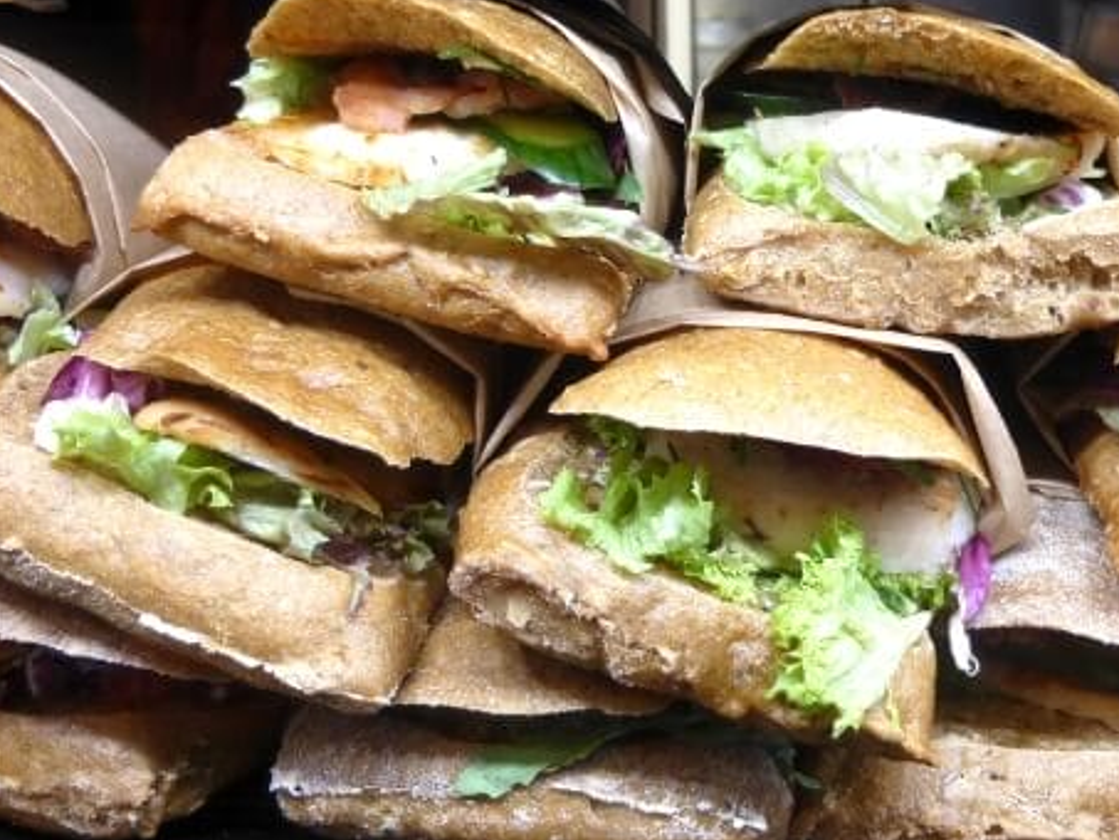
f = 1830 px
How far apart are the bread crust seen at (156,562) and the curly lettuce seen at (715,554) in real space, point to point?
A) 30 millimetres
B) 120 millimetres
C) 242 millimetres
D) 60 millimetres
B) 120 millimetres
